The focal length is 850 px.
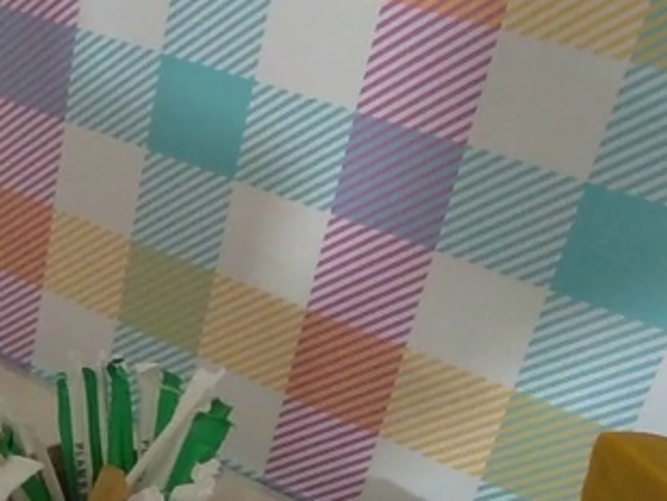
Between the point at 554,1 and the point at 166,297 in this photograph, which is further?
the point at 166,297

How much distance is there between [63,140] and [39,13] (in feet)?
0.38

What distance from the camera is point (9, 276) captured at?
821 millimetres

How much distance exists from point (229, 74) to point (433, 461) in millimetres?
360

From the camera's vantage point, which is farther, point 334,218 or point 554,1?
point 334,218

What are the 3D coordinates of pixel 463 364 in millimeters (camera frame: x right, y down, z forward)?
(100, 88, 695)

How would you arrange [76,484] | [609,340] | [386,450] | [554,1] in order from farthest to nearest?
[386,450], [609,340], [554,1], [76,484]

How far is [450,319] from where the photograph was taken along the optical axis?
0.69m

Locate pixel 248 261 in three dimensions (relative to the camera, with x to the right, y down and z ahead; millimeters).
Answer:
(-74, 8, 727)

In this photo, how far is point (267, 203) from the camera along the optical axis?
0.70 meters

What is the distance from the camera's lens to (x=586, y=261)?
2.093ft

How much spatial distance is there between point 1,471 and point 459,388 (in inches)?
15.43

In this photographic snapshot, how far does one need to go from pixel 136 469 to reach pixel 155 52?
1.174ft

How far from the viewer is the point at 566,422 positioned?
2.238 feet

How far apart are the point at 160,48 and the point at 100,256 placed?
210 millimetres

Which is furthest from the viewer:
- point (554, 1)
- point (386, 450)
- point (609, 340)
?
point (386, 450)

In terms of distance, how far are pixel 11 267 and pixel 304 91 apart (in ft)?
1.20

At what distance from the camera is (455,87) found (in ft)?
2.05

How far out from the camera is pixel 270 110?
0.68 metres

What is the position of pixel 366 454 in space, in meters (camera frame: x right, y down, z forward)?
(0.026, 0.173, 0.749)

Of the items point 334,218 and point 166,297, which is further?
point 166,297

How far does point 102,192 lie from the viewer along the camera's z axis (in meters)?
0.75

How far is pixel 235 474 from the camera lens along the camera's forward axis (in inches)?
31.31
